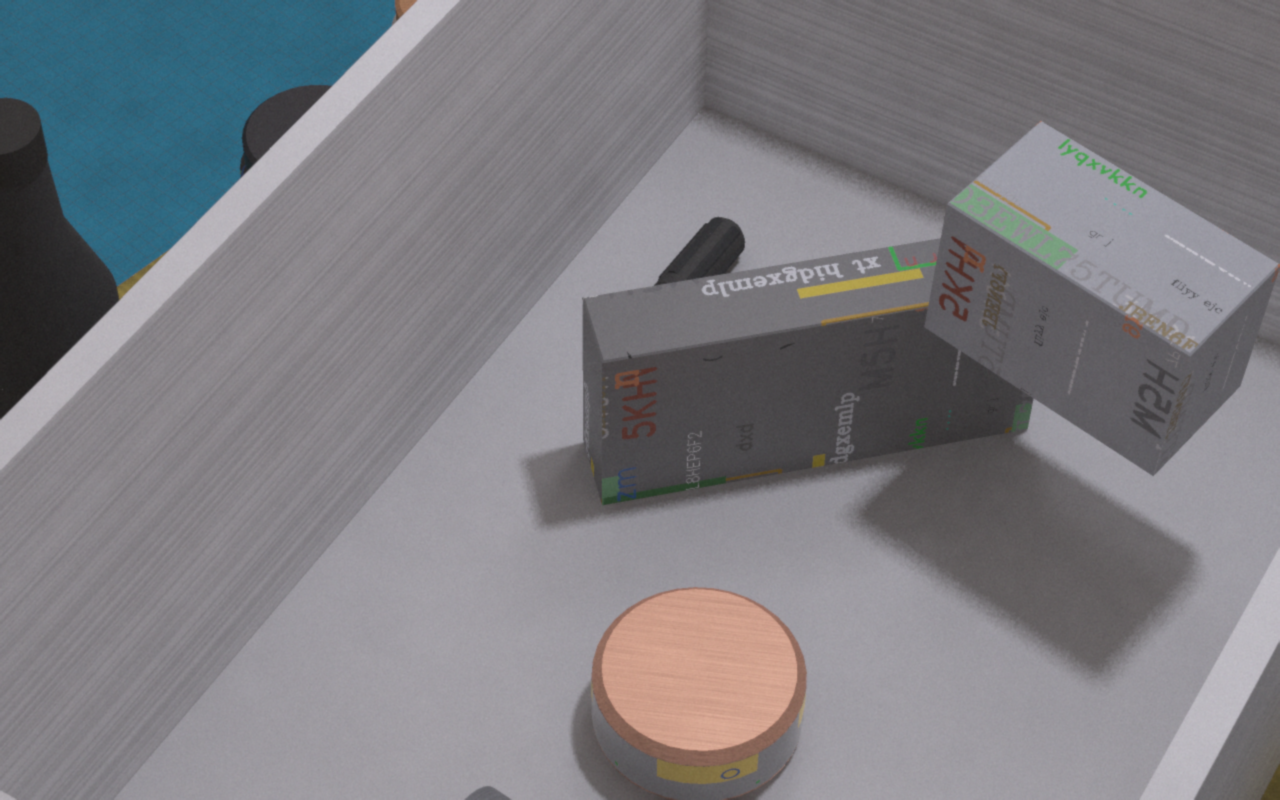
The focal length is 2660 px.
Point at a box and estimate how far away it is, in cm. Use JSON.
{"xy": [777, 374], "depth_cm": 110.5}
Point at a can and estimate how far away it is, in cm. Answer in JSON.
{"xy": [698, 694], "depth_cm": 103.9}
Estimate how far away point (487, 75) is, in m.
1.08
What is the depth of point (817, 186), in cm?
127.3
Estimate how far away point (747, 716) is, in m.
1.03
